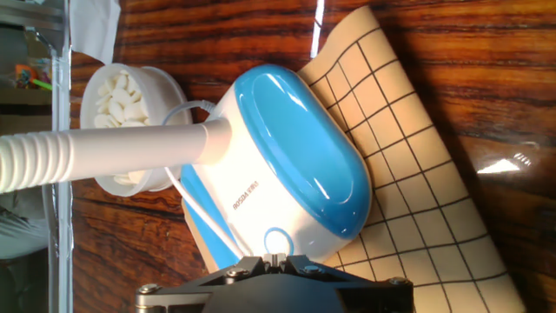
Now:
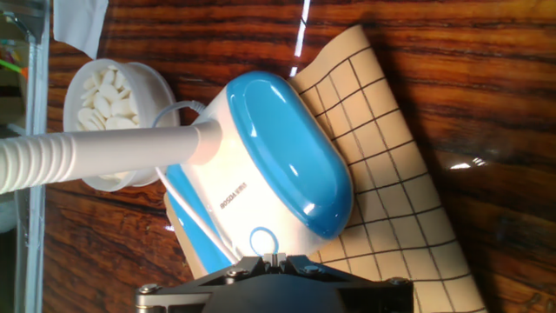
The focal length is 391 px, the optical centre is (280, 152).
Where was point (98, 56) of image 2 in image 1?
[112, 63]
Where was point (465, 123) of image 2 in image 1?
[491, 104]
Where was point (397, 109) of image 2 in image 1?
[413, 92]
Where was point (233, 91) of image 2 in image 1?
[241, 88]
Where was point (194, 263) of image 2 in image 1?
[212, 268]
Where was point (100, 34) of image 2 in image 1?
[114, 41]
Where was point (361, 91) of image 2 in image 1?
[373, 76]
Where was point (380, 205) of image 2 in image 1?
[402, 200]
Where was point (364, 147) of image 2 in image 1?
[379, 137]
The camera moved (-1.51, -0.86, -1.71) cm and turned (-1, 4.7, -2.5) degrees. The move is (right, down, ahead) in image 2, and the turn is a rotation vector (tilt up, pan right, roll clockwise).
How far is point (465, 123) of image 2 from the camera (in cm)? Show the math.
In image 1: (491, 104)
Lens distortion: small
With the camera's turn undone = (491, 104) rotated by (1, -4.7, 2.5) degrees = (454, 107)
Parallax in y = 107 − 123 = -16 px
Pixels from centre = 107 − 152 = -45 px
Depth = (focal length × move down − pixels from centre × move ahead) ÷ parallax = (391 × (-0.86) − (-45) × (-1.71)) ÷ (-16) = (-336.26 − 76.95) ÷ (-16) = -413.21 ÷ (-16) = 25.8 cm
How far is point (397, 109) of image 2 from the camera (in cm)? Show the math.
In image 1: (413, 92)
Lens distortion: small
With the camera's turn undone = (413, 92) rotated by (1, -4.7, 2.5) degrees = (381, 92)
Parallax in y = 92 − 109 = -17 px
Pixels from centre = 92 − 152 = -60 px
Depth = (focal length × move down − pixels from centre × move ahead) ÷ parallax = (391 × (-0.86) − (-60) × (-1.71)) ÷ (-17) = (-336.26 − 102.6) ÷ (-17) = -438.86 ÷ (-17) = 25.8 cm
